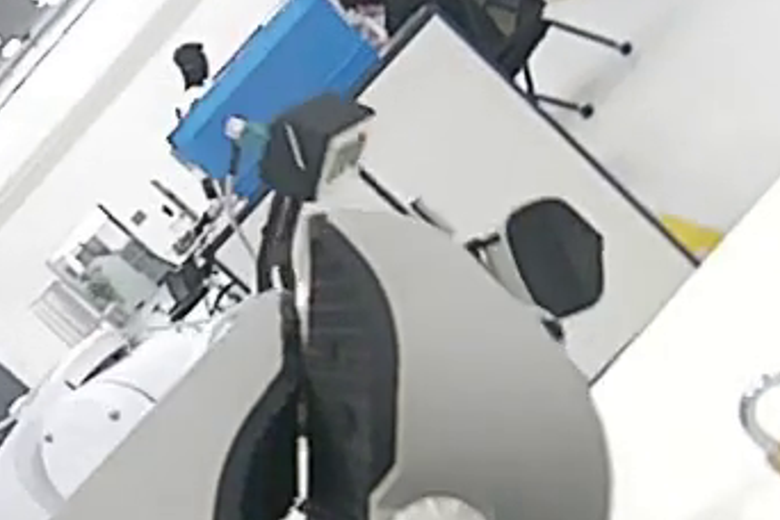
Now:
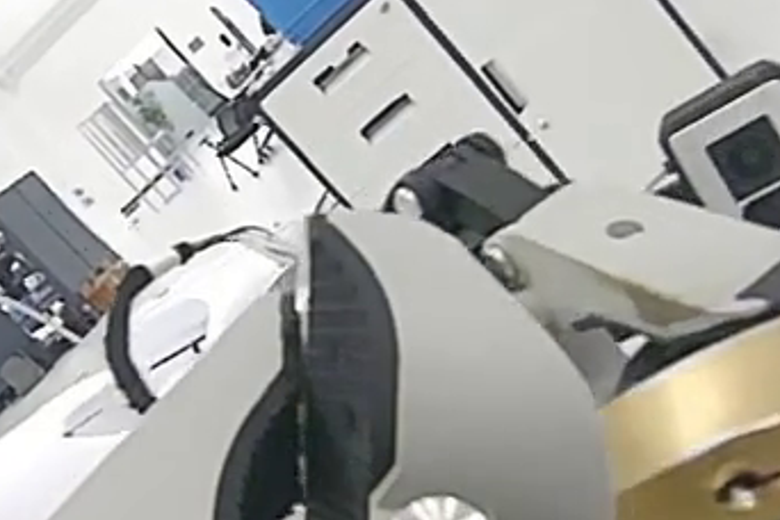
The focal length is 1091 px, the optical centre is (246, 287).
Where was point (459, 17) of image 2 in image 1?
[386, 162]
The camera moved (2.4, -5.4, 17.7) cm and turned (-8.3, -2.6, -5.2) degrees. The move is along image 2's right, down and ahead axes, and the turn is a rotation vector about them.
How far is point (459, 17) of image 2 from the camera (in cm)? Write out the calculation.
Match in image 1: (386, 162)
Lens distortion: small
With the camera's turn undone = (386, 162) rotated by (8.3, 2.6, 5.2) degrees = (460, 13)
Parallax in y = 13 - 17 = -4 px, too small to triangulate
Estimated depth ≈ 212.8 cm
